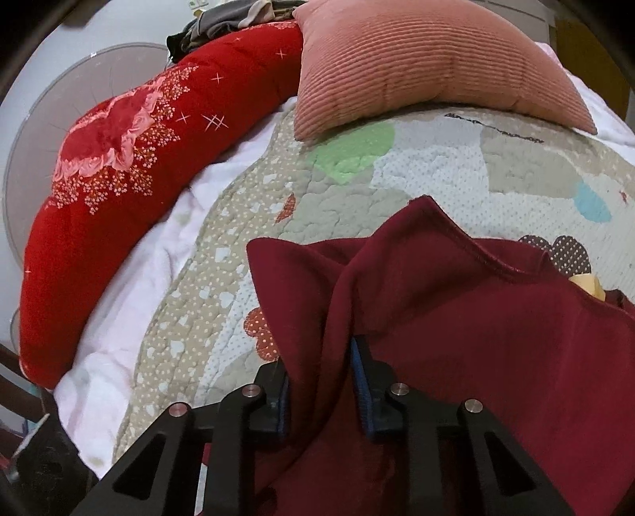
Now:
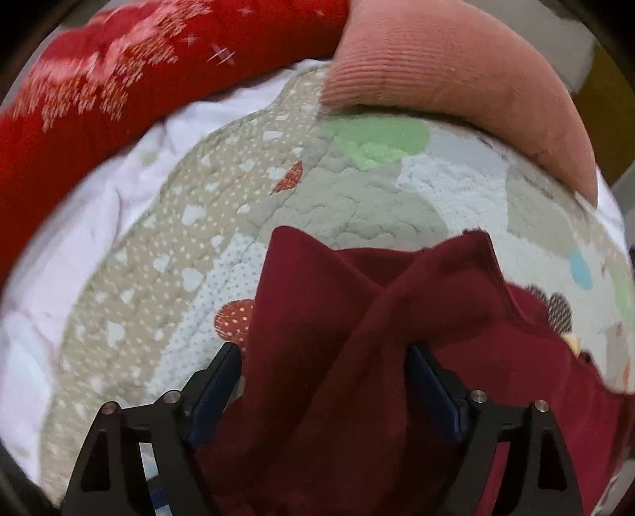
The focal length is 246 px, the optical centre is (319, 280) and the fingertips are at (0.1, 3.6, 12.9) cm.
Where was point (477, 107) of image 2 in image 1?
[431, 86]
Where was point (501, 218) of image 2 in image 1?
[481, 182]
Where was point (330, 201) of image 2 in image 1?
[318, 217]
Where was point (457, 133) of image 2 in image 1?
[423, 119]
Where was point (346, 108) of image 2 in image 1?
[319, 136]
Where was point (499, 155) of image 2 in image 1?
[470, 122]
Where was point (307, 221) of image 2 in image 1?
[302, 238]
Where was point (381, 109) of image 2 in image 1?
[351, 124]
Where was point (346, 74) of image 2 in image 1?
[306, 109]
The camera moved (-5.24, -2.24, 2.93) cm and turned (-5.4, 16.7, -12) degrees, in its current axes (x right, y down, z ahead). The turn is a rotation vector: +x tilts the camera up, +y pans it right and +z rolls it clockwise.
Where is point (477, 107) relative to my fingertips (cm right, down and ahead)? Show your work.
Same point in image 1: (431, 86)
Lens distortion: too large to triangulate
Depth by eye ≈ 15.6 cm
Right of the camera ≈ 15.5 cm
Down from the camera ≈ -16.9 cm
From the fingertips = (right, down, depth) - fingertips = (15.5, -16.9, 15.6) - (0.1, 3.6, 12.9) = (15.4, -20.5, 2.7) cm
If I closed now, would that point be between the fingertips? no
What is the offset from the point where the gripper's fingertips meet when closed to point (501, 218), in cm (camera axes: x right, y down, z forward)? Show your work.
Same point in image 1: (481, 182)
Lens distortion: too large to triangulate
Depth by eye ≈ 16.0 cm
Right of the camera ≈ 15.4 cm
Down from the camera ≈ -5.2 cm
From the fingertips = (right, down, depth) - fingertips = (15.4, -5.2, 16.0) - (0.1, 3.6, 12.9) = (15.3, -8.8, 3.1) cm
If I closed now, would that point be between the fingertips? no
